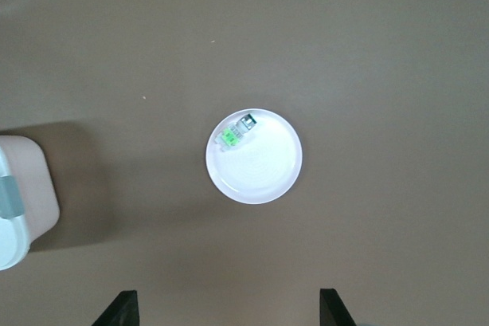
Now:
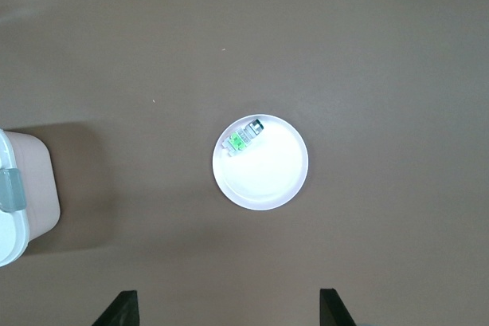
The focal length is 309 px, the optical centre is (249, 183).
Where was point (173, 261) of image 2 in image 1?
[172, 254]
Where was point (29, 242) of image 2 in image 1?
[31, 243]
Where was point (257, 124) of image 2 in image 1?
[249, 119]
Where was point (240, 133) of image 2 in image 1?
[232, 129]
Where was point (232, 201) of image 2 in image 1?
[226, 195]
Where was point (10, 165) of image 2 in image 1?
[4, 172]
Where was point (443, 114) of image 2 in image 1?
[438, 103]
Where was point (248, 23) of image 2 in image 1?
[238, 13]
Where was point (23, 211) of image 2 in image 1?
[22, 216]
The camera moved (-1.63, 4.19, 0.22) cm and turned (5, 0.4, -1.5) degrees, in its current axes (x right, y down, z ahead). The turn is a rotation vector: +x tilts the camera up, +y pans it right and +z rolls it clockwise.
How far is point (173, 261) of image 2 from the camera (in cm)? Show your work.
In image 1: (172, 254)
Lens distortion: small
Corrected for the turn = (172, 254) rotated by (-5, -0.4, 1.5) degrees = (166, 281)
Disparity in y = 281 − 261 = 20 px
Pixels from centre = 281 − 183 = 98 px
Depth = (focal length × move down − pixels from centre × move ahead) / disparity = (309 × 4.19 − 98 × 0.22) / 20 = (1294.71 − 21.56) / 20 = 1273.15 / 20 = 63.7 cm
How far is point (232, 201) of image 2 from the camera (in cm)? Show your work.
In image 1: (226, 195)
Lens distortion: small
Corrected for the turn = (226, 195) rotated by (-5, -0.4, 1.5) degrees = (223, 222)
Disparity in y = 222 − 201 = 21 px
Pixels from centre = 222 − 183 = 39 px
Depth = (focal length × move down − pixels from centre × move ahead) / disparity = (309 × 4.19 − 39 × 0.22) / 21 = (1294.71 − 8.58) / 21 = 1286.13 / 21 = 61.2 cm
